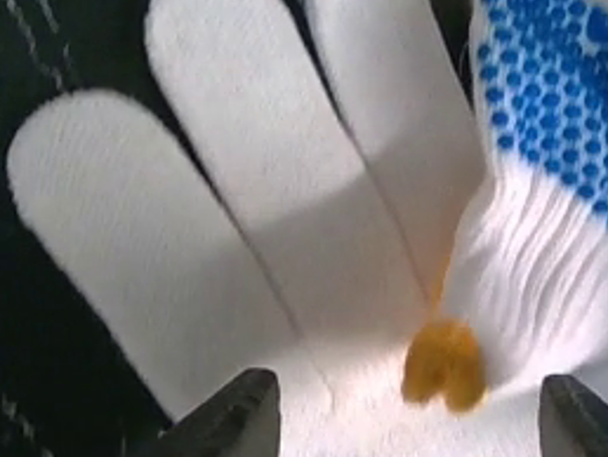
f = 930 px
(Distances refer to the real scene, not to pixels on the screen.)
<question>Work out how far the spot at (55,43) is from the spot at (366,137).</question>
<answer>60 mm.</answer>
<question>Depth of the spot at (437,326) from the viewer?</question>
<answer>168 mm.</answer>
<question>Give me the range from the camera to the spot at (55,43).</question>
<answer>169 mm.</answer>
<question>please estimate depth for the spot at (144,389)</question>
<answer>173 mm.</answer>
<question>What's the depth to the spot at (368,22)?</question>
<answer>187 mm.</answer>
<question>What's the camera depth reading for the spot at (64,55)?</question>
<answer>170 mm.</answer>
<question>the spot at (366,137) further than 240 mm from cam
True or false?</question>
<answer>False.</answer>
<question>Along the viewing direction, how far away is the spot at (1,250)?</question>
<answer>165 mm.</answer>
